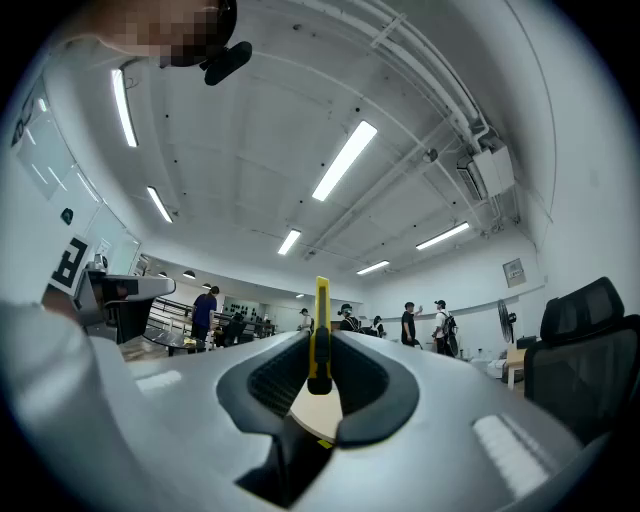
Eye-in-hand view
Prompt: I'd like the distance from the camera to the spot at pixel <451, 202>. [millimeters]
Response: The camera is 2525 mm from the spot at pixel <451, 202>.

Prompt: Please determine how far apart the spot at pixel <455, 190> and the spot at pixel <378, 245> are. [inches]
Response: I get 98.0 in.

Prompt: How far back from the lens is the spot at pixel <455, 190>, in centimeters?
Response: 226.3 cm, roughly.

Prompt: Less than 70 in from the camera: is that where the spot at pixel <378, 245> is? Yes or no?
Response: No.

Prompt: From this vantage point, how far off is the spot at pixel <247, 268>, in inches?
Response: Estimated at 174.7 in.

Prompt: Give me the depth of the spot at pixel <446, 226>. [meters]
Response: Close to 3.138 m.

